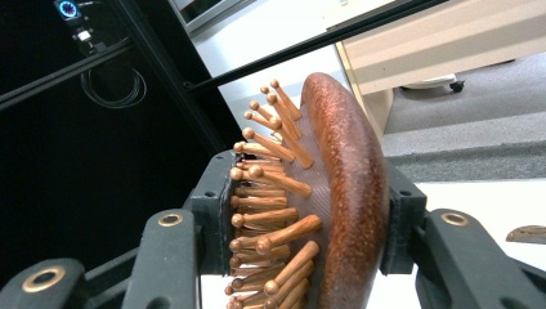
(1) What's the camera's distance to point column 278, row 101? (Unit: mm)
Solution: roughly 107 mm
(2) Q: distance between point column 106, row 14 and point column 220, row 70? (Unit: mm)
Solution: roughly 577 mm
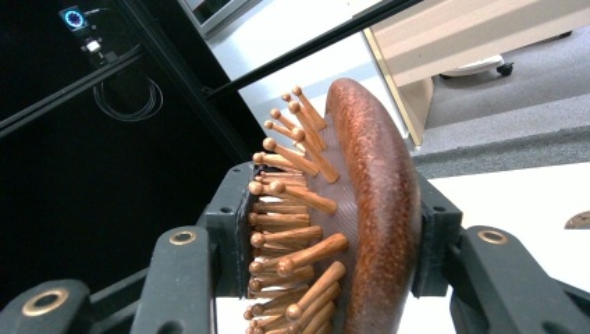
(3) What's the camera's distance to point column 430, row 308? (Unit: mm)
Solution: roughly 237 mm
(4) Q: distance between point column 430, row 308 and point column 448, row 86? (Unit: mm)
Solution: roughly 1731 mm
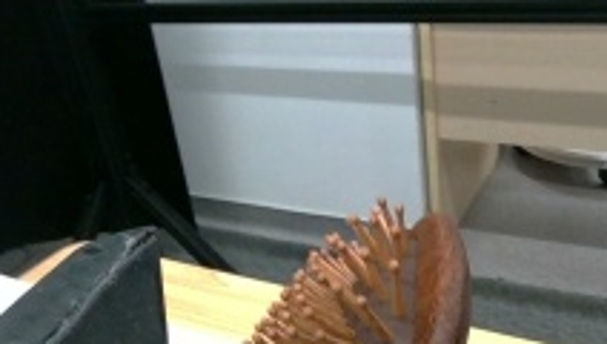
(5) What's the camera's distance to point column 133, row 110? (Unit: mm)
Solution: roughly 1524 mm
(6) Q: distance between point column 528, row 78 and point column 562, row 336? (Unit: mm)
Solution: roughly 547 mm
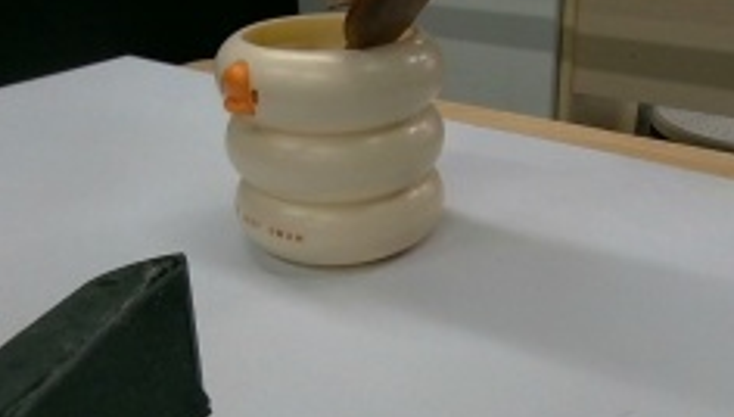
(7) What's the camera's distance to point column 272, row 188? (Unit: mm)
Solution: roughly 303 mm
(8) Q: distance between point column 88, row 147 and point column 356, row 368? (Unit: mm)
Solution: roughly 313 mm
